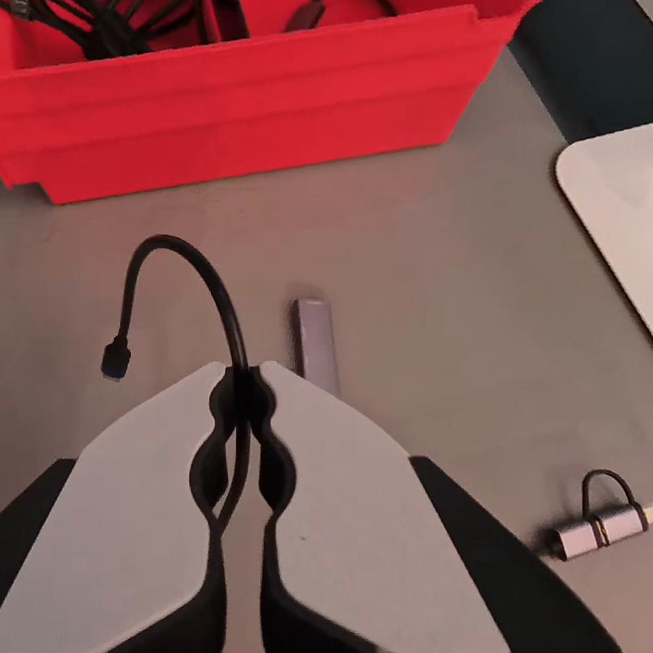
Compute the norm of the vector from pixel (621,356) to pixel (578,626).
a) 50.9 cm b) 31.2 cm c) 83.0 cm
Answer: b
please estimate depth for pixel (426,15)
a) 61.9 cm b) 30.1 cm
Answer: b
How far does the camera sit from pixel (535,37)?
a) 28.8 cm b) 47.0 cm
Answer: b
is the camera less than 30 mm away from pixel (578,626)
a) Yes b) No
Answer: b
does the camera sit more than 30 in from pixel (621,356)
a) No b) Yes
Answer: a
